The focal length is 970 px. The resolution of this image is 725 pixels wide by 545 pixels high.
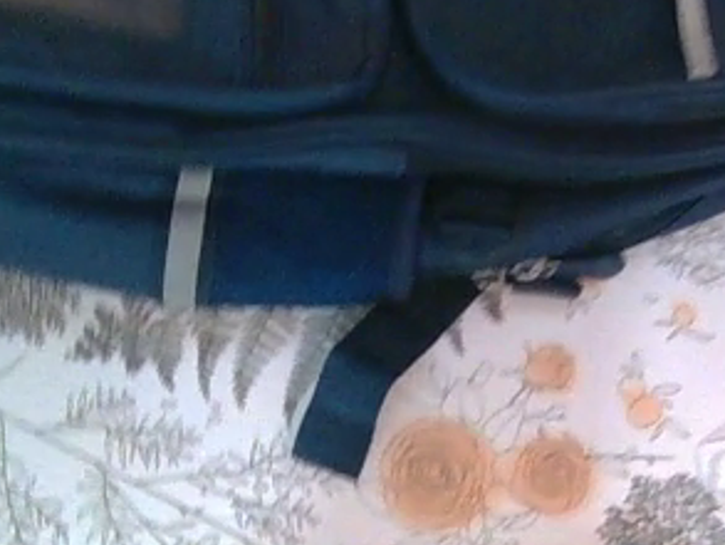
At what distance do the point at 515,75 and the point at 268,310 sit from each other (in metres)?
0.126

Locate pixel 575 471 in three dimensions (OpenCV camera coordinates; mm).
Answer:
(77, 72, 342)

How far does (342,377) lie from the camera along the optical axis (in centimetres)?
33.2

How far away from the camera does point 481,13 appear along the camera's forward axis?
0.337 metres

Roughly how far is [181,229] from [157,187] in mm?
16

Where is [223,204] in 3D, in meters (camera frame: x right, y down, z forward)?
(-0.045, -0.023, 0.332)

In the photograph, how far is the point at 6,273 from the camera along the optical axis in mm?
377

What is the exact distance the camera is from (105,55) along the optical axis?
11.91 inches

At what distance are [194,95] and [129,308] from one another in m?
0.098

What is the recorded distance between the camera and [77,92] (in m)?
0.302

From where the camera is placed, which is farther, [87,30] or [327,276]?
[327,276]

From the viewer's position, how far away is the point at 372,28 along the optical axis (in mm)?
335

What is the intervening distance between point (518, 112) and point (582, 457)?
0.126 meters

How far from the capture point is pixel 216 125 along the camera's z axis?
316 mm

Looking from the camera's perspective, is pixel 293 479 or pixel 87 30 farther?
pixel 293 479

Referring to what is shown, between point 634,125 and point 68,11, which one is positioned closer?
point 68,11

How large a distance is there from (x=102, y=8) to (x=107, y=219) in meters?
0.065

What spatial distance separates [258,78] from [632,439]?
0.600ft

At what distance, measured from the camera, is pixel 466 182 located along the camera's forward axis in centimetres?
33.9

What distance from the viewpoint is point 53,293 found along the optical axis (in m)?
0.373

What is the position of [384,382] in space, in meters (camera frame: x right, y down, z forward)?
(0.008, 0.037, 0.328)
